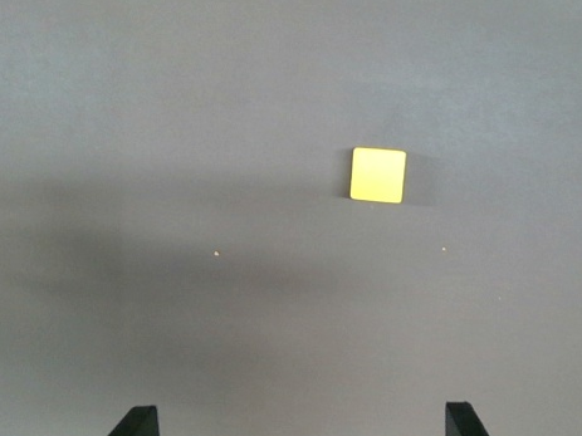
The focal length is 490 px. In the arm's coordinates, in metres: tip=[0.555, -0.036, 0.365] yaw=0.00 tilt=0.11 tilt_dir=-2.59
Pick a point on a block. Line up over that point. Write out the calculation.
Block: at (377, 175)
Going straight down, the gripper lands at: (352, 232)
Offset right in the picture ≈ 0.027 m
Offset up in the picture ≈ 0.063 m
Picture right, in the arm's axes = (cos(yaw), sin(yaw)) = (cos(0.00), sin(0.00)) = (1.000, 0.000)
Picture up, in the arm's axes = (-sin(yaw), cos(yaw)) = (0.000, 1.000)
Move = offset right × picture right + offset up × picture up = 0.027 × (1.000, 0.000) + 0.063 × (0.000, 1.000) = (0.027, 0.063) m
Target = tip + move = (0.555, -0.036) + (0.027, 0.063) = (0.582, 0.027) m
Length of the move = √(0.027² + 0.063²) = 0.069 m
Lined up already (within 0.02 m)? 0.069 ≥ 0.02, so no
